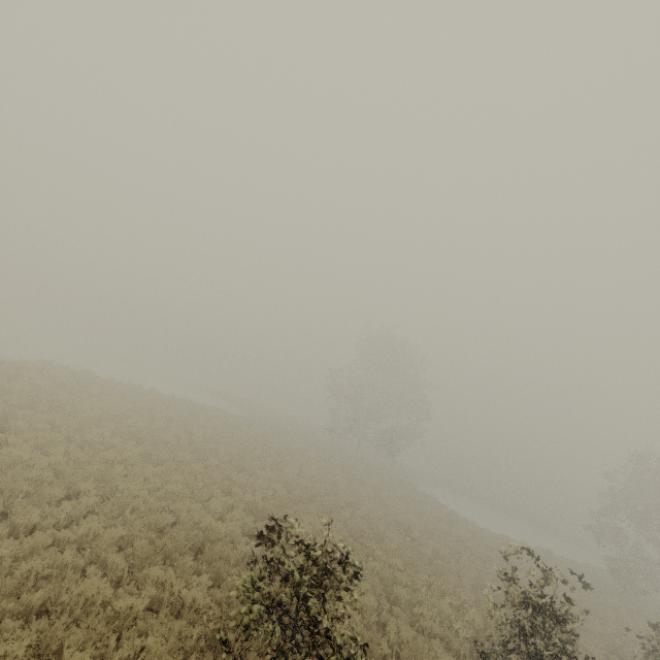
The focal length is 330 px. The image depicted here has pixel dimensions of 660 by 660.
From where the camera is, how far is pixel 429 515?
2631cm

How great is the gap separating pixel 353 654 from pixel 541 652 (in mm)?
4411

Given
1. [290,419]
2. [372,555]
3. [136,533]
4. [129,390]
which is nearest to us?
[136,533]

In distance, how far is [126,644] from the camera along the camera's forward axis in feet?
19.6

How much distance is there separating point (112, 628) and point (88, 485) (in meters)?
5.35

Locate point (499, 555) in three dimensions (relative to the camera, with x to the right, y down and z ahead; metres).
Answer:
(12.23, 16.24, 23.78)

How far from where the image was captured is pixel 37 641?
18.5 feet

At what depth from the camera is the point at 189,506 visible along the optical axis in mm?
11531

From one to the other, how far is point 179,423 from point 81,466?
10777 mm

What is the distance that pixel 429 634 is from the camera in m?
10.6

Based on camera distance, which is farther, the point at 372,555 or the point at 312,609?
the point at 372,555

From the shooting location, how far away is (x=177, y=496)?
12.6 m

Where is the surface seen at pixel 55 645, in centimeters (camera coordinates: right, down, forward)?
(-451, 517, 541)

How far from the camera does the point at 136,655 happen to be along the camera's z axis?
19.2 feet

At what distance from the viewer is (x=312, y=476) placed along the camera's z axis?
74.5ft

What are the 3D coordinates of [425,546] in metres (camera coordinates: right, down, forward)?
(5.36, 12.14, 18.55)

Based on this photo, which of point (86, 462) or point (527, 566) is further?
point (527, 566)

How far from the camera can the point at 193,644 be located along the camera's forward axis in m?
6.60

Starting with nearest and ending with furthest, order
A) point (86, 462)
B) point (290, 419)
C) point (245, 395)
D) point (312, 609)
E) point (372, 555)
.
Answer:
1. point (312, 609)
2. point (86, 462)
3. point (372, 555)
4. point (290, 419)
5. point (245, 395)

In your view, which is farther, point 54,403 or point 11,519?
point 54,403
